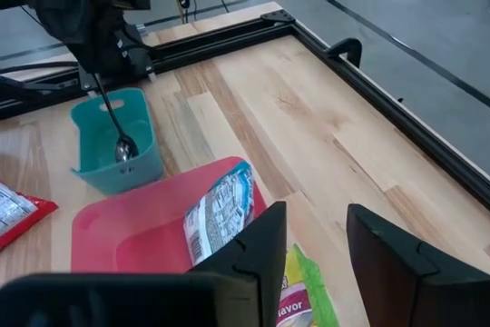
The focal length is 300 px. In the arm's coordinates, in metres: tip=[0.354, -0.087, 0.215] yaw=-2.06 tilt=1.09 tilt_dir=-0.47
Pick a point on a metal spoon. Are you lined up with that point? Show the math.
Metal spoon: at (126, 148)
Spot straight below the gripper: (311, 314)
Error right in the picture ≈ -0.248 m
Error up in the picture ≈ 0.229 m
Picture right, in the arm's axes = (cos(yaw), sin(yaw)) = (cos(-2.06), sin(-2.06)) = (-0.470, -0.883)
Picture up, in the arm's axes = (-sin(yaw), cos(yaw)) = (0.883, -0.470)
Move = error right · picture right + error up · picture up = -0.248 · (-0.470, -0.883) + 0.229 · (0.883, -0.470) = (0.319, 0.111) m
Target = tip + move = (0.354, -0.087) + (0.319, 0.111) = (0.673, 0.024) m
Length of the move = √(0.319² + 0.111²) = 0.338 m
Lined up (within 0.02 m)? 0.338 ≥ 0.02, so no
